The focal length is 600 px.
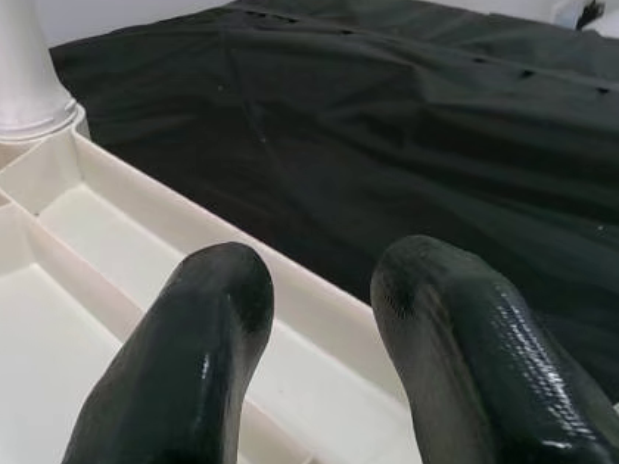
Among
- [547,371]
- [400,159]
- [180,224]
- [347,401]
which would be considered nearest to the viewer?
[547,371]

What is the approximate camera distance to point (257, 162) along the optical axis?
1.030 feet

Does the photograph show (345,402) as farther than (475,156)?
No

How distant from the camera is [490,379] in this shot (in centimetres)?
6.3

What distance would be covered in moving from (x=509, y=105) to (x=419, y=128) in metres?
0.060

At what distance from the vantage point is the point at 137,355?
2.55 inches

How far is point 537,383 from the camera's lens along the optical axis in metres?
0.062

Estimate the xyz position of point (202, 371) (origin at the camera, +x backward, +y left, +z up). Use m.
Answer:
(-0.062, 0.011, -0.015)

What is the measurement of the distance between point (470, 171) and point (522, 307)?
0.833 feet

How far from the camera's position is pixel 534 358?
0.064 metres

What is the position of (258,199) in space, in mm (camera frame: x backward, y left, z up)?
(-286, 25, 15)

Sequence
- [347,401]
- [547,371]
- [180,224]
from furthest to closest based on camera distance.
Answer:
[180,224] → [347,401] → [547,371]

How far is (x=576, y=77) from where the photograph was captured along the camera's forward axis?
409mm

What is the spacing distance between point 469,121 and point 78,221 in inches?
8.86

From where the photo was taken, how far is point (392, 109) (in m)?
0.364

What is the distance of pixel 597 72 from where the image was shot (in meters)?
0.417

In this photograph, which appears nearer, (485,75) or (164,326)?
(164,326)

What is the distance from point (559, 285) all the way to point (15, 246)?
0.223 metres

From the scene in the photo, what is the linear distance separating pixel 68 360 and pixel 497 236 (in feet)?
0.619

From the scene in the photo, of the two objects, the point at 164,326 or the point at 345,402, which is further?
the point at 345,402

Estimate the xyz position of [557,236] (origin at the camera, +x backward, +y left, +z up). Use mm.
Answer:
(-277, -110, -2)

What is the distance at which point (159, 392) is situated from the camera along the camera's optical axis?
0.060 meters

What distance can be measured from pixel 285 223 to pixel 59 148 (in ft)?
0.378
